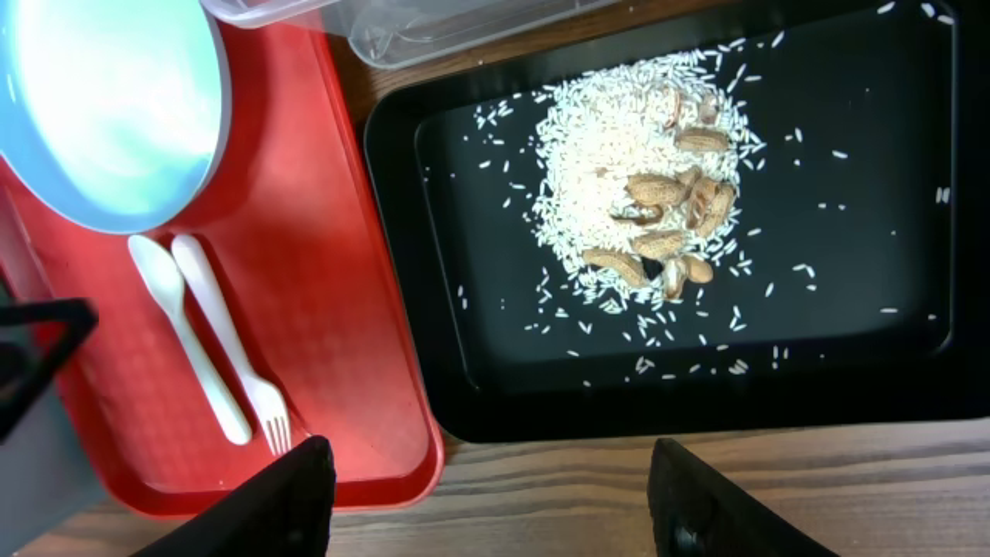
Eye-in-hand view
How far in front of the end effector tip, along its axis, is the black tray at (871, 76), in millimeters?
165 mm

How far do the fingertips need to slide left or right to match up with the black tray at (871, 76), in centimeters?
right: 16.7 cm

